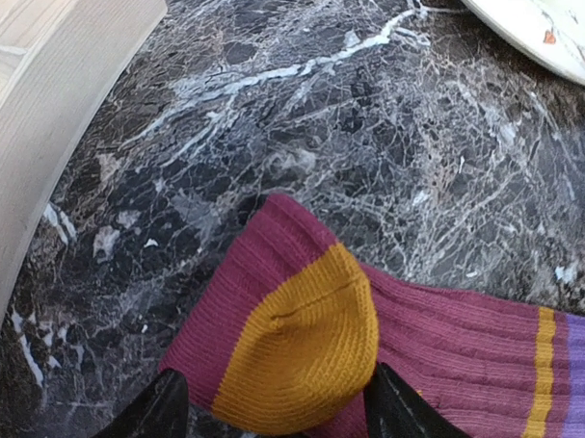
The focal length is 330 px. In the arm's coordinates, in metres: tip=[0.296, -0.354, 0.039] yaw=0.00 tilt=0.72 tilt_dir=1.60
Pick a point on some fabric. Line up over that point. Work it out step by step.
Fabric: pixel (498, 365)
Spot straight below the gripper: (275, 380)
Gap right in the picture: about 0.094 m
Gap up in the picture: about -0.010 m, after correcting for the viewing angle (in raw pixels, the point is above the landing spot)
Picture right, in the arm's axes = (cos(yaw), sin(yaw)) = (cos(0.00), sin(0.00)) = (1.000, 0.000)
Picture up, in the arm's axes = (-sin(yaw), cos(yaw)) = (0.000, 1.000)
Move = gap right * picture right + gap up * picture up = 0.094 * (1.000, 0.000) + (-0.010) * (0.000, 1.000) = (0.094, -0.010) m
Goal = tip + move = (0.296, -0.354) + (0.094, -0.010) = (0.390, -0.364) m
Distance to move = sqrt(0.094^2 + (-0.010)^2) = 0.095 m
Lined up before moving (within 0.02 m)? 0.095 >= 0.02, so no
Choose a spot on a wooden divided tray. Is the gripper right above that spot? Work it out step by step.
Wooden divided tray: pixel (52, 38)
Spot straight below the gripper: (275, 380)
Gap right in the picture: about -0.087 m
Gap up in the picture: about 0.120 m
Picture right, in the arm's axes = (cos(yaw), sin(yaw)) = (cos(0.00), sin(0.00)) = (1.000, 0.000)
Picture up, in the arm's axes = (-sin(yaw), cos(yaw)) = (0.000, 1.000)
Move = gap right * picture right + gap up * picture up = -0.087 * (1.000, 0.000) + 0.120 * (0.000, 1.000) = (-0.087, 0.120) m
Goal = tip + move = (0.296, -0.354) + (-0.087, 0.120) = (0.209, -0.234) m
Distance to move = sqrt((-0.087)^2 + 0.120^2) = 0.148 m
Lined up (within 0.02 m)? 0.148 >= 0.02, so no
